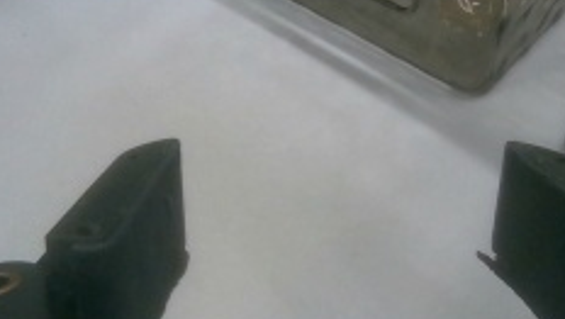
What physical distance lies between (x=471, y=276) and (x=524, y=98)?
86 mm

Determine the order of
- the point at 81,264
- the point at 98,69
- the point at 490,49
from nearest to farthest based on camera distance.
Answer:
the point at 81,264 → the point at 490,49 → the point at 98,69

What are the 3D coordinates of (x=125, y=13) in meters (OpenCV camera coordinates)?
(-0.091, -0.085, 0.304)

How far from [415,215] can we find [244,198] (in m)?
0.068

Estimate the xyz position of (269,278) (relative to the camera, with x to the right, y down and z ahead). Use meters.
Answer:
(-0.005, 0.044, 0.198)

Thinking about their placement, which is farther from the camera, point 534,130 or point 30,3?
point 30,3

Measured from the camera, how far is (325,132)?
23.2 centimetres

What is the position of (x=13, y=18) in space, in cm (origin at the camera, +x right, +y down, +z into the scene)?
(-16.3, -8.6, 32.0)

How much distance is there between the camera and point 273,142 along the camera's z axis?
9.19 inches

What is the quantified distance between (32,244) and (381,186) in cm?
14.6

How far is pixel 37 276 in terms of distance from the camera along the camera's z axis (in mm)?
66

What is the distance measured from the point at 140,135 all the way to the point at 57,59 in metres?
0.082

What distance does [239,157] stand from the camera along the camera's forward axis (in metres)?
0.232

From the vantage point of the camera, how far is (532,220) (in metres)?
0.088

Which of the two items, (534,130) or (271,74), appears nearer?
(534,130)

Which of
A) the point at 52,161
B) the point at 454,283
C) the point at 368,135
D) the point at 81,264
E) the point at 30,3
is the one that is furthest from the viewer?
the point at 30,3

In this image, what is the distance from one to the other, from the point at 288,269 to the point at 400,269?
0.041 metres

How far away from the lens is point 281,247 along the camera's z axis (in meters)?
0.204

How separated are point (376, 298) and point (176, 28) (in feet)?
0.599

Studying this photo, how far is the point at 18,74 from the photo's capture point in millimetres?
289

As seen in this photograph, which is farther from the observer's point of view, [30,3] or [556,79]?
[30,3]

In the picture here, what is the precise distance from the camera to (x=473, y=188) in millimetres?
205

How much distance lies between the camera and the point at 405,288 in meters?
0.187
